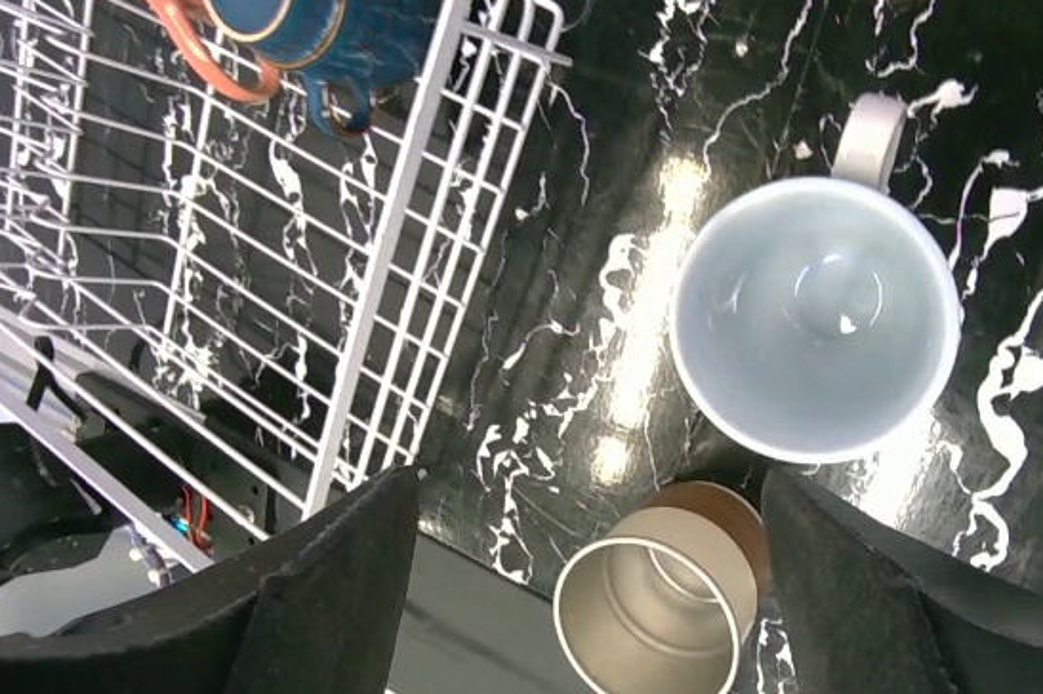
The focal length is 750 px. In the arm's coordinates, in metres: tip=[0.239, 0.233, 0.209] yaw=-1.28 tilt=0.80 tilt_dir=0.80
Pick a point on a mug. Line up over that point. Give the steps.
Mug: at (815, 311)
Spot straight below the gripper: (747, 380)
Error right in the picture: about 0.011 m
Error up in the picture: about 0.018 m
Picture right, in the arm's axes = (cos(yaw), sin(yaw)) = (cos(-1.28), sin(-1.28)) = (0.287, -0.958)
Picture up, in the arm's axes = (-sin(yaw), cos(yaw)) = (0.958, 0.287)
Move = error right * picture right + error up * picture up = 0.011 * (0.287, -0.958) + 0.018 * (0.958, 0.287) = (0.020, -0.005) m
Goal = tip + move = (0.239, 0.233) + (0.020, -0.005) = (0.259, 0.228) m
Length of the move = sqrt(0.020^2 + (-0.005)^2) = 0.021 m
Lined up before moving (within 0.02 m)? 0.021 >= 0.02, so no
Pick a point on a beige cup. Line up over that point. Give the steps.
Beige cup: at (658, 597)
Spot straight below the gripper: (747, 380)
Error right in the picture: about -0.057 m
Error up in the picture: about -0.122 m
Picture right, in the arm's axes = (cos(yaw), sin(yaw)) = (cos(-1.28), sin(-1.28)) = (0.287, -0.958)
Picture up, in the arm's axes = (-sin(yaw), cos(yaw)) = (0.958, 0.287)
Move = error right * picture right + error up * picture up = -0.057 * (0.287, -0.958) + (-0.122) * (0.958, 0.287) = (-0.133, 0.020) m
Goal = tip + move = (0.239, 0.233) + (-0.133, 0.020) = (0.106, 0.253) m
Length of the move = sqrt((-0.133)^2 + 0.020^2) = 0.134 m
Lined up before moving (within 0.02 m)? 0.134 >= 0.02, so no
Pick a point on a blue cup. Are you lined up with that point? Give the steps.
Blue cup: at (332, 0)
Spot straight below the gripper: (747, 380)
Error right in the picture: about -0.156 m
Error up in the picture: about 0.137 m
Picture right, in the arm's axes = (cos(yaw), sin(yaw)) = (cos(-1.28), sin(-1.28)) = (0.287, -0.958)
Picture up, in the arm's axes = (-sin(yaw), cos(yaw)) = (0.958, 0.287)
Move = error right * picture right + error up * picture up = -0.156 * (0.287, -0.958) + 0.137 * (0.958, 0.287) = (0.086, 0.189) m
Goal = tip + move = (0.239, 0.233) + (0.086, 0.189) = (0.325, 0.422) m
Length of the move = sqrt(0.086^2 + 0.189^2) = 0.208 m
Lined up (within 0.02 m)? 0.208 >= 0.02, so no
